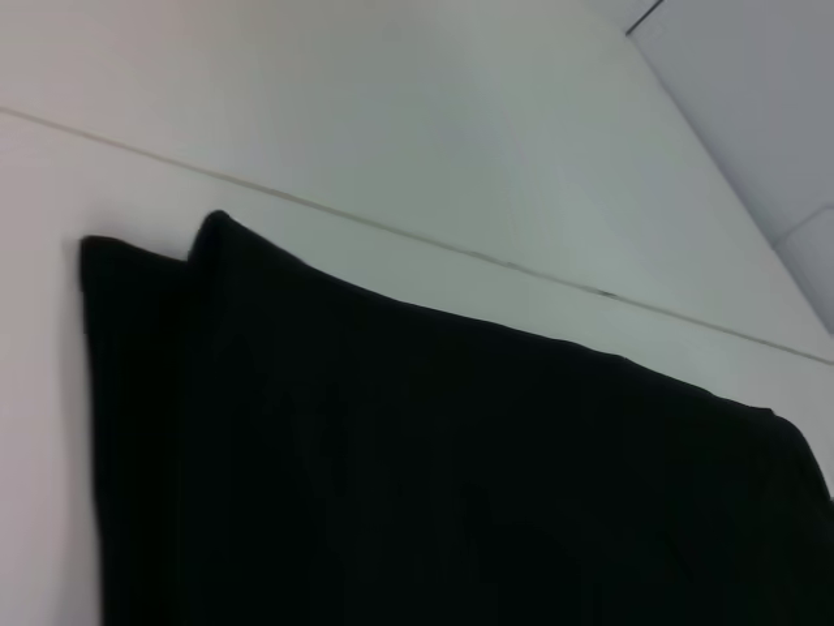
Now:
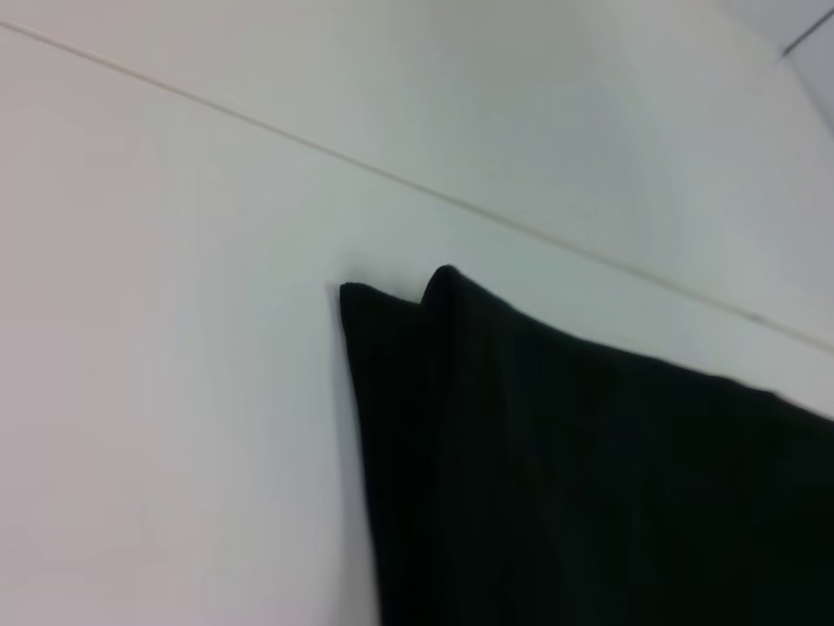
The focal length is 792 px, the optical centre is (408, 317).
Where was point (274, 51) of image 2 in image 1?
[21, 19]
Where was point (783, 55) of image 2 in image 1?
[626, 35]
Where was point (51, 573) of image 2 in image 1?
out of view
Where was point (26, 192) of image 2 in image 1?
out of view
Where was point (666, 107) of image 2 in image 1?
[507, 86]
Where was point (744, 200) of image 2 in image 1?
[592, 178]
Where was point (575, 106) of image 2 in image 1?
[407, 84]
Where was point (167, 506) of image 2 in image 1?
out of view
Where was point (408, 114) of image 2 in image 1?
[202, 91]
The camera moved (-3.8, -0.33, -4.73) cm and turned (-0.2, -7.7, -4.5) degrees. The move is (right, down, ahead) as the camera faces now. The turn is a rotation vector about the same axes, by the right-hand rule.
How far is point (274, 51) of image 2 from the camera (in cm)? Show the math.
Same point in image 1: (21, 19)
Lens distortion: small
With the camera's turn undone = (21, 19) rotated by (0.2, 7.7, 4.5) degrees = (168, 7)
Shift in x = 168 - 274 = -106 px
Pixels from centre = 168 - 408 = -240 px
Depth = (focal length * move right - pixels from centre * move ahead) / shift = (792 * (-3.8) - (-240) * (-4.73)) / (-106) = (-3009.6 - 1135.2) / (-106) = -4144.8 / (-106) = 39.1 cm
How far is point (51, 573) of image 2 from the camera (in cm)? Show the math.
Same point in image 1: out of view, so can't triangulate
Depth by eye: about 21.4 cm
